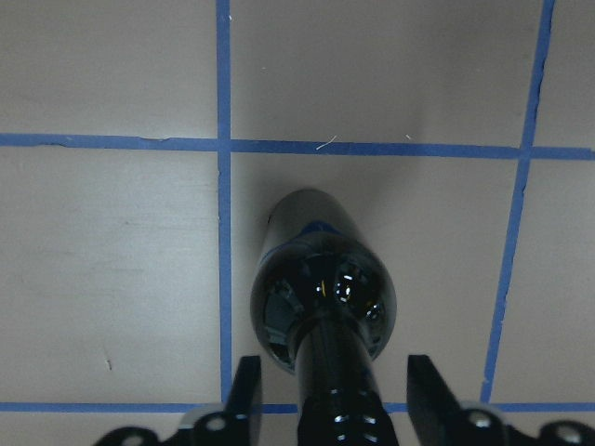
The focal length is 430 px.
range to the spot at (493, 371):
39.6 cm
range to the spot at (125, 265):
35.8 cm
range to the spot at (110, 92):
32.3 cm
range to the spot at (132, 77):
32.1 cm
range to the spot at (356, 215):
35.4 cm
